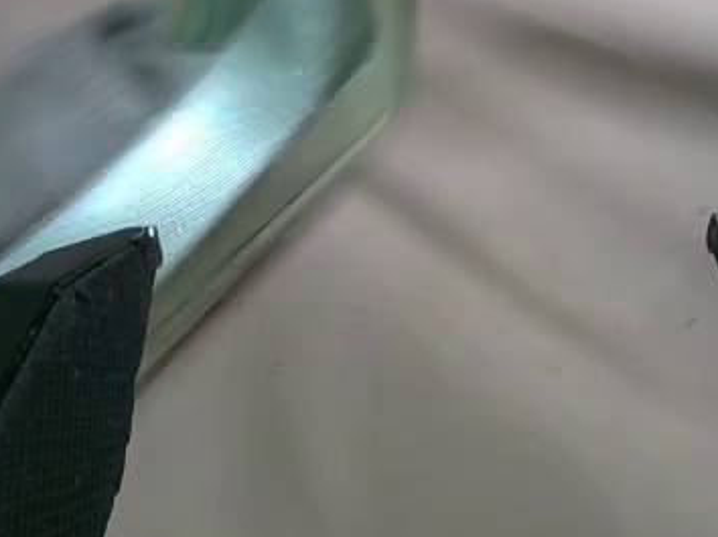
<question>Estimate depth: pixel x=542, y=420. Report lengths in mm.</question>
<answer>200</answer>
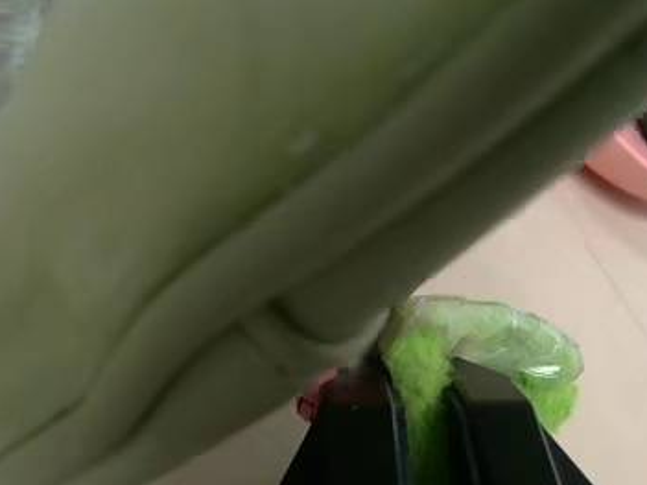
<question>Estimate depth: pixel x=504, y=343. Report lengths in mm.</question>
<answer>93</answer>
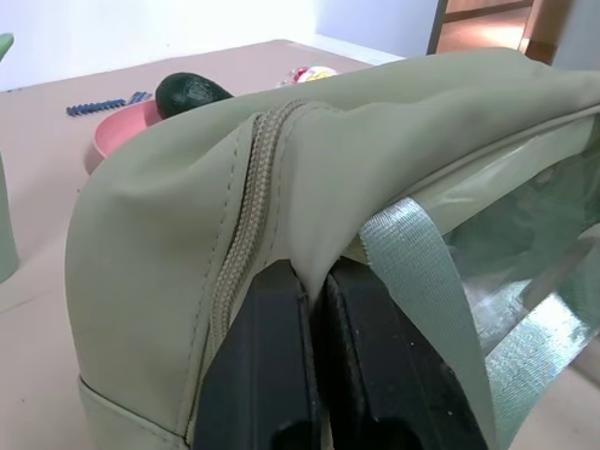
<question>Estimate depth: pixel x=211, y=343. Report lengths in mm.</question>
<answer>117</answer>
